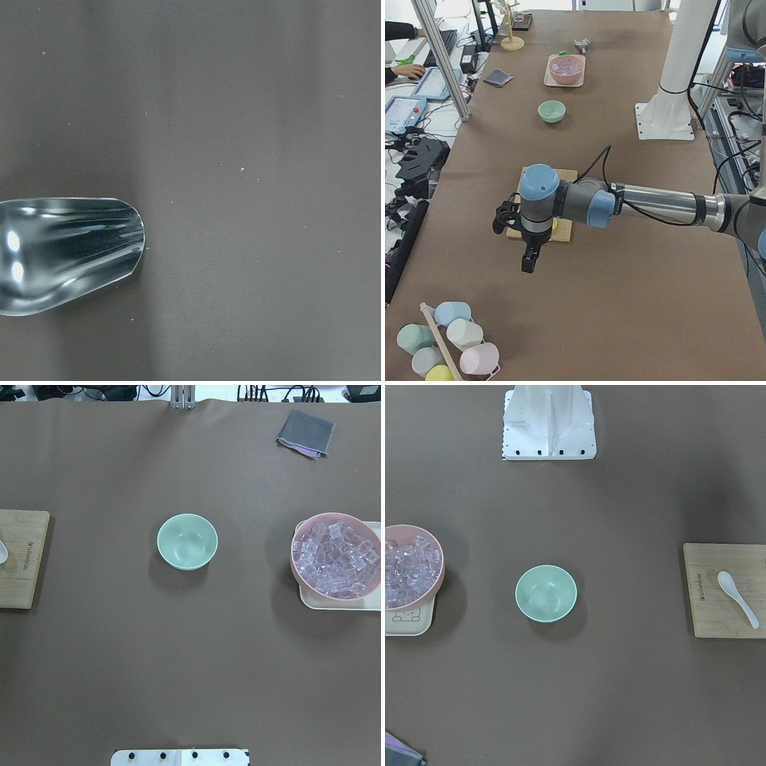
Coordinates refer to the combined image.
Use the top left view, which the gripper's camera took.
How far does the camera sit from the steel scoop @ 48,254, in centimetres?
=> around 33.5 centimeters
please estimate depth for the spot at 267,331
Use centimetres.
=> around 34.9 centimeters
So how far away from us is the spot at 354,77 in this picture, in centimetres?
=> around 31.7 centimeters
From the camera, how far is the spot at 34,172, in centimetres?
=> around 34.3 centimeters
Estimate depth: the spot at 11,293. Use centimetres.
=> around 32.4 centimeters
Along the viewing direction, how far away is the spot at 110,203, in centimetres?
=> around 33.1 centimeters
